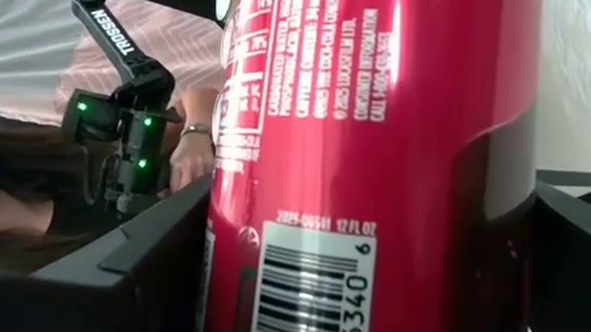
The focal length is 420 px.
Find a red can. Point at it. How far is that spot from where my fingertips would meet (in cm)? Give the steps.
Where the fingertips would meet: at (362, 193), depth ≈ 10.9 cm
Red can: at (374, 186), depth ≈ 7.3 cm
Forward = object depth − fingertip depth = 7.3 − 10.9 = -3.6 cm
Right of the fingertips ≈ -0.1 cm
Down from the fingertips ≈ -0.7 cm
Total distance = √(forward² + right² + down²) = √((-3.6)² + (-0.1)² + (-0.7)²) = 3.7 cm
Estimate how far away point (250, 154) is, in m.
0.08
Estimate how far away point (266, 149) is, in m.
0.08
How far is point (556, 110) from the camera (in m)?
0.40
